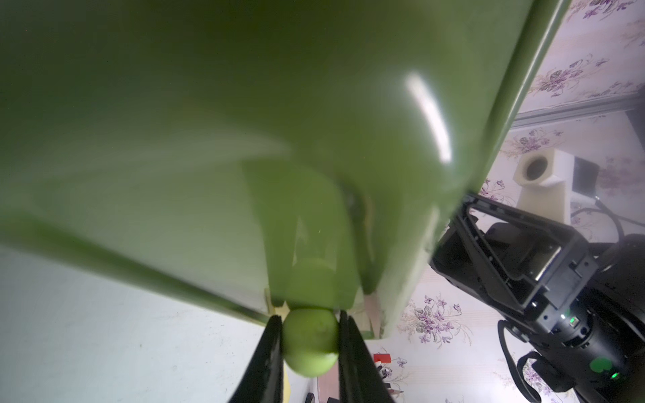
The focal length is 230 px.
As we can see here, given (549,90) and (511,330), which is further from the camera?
(549,90)

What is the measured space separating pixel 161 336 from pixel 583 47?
93.9cm

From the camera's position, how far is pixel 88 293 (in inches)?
4.47

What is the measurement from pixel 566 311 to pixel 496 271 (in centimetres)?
4.8

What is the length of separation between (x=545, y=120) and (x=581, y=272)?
0.84 metres

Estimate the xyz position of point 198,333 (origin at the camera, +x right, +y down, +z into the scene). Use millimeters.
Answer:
(-96, 100, 179)

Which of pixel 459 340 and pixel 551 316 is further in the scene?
pixel 459 340

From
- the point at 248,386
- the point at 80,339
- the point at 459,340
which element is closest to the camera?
the point at 248,386

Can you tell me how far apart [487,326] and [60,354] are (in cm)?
81.9

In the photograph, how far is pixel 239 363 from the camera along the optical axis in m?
0.22

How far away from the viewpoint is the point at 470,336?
0.62 meters

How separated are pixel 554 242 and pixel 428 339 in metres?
0.60

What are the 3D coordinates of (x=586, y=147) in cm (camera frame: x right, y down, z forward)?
(81.9, -14.8, 69.1)

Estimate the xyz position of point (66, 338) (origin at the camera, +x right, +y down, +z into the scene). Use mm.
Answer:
(-116, 60, 104)

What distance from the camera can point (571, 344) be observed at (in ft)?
0.52

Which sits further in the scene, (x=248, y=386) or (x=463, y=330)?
(x=463, y=330)

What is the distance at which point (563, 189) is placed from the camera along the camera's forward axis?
18.5cm

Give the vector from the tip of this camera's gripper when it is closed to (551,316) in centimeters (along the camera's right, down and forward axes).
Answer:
(15.1, 2.1, 5.1)

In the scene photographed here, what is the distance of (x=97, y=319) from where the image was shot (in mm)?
116

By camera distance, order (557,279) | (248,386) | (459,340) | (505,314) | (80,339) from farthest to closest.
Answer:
(459,340)
(505,314)
(557,279)
(80,339)
(248,386)

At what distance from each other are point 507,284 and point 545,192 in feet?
0.32

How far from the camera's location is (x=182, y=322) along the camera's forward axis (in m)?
0.17

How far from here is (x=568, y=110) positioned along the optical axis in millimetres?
696

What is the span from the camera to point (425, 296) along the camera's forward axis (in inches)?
26.15

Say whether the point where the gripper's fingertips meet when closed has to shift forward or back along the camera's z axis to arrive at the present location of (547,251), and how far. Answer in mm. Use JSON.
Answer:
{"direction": "forward", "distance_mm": 54}

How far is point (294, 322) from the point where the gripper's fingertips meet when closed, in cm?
1.6

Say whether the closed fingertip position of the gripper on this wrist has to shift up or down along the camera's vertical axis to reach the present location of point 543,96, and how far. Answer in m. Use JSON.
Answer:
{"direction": "up", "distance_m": 0.334}
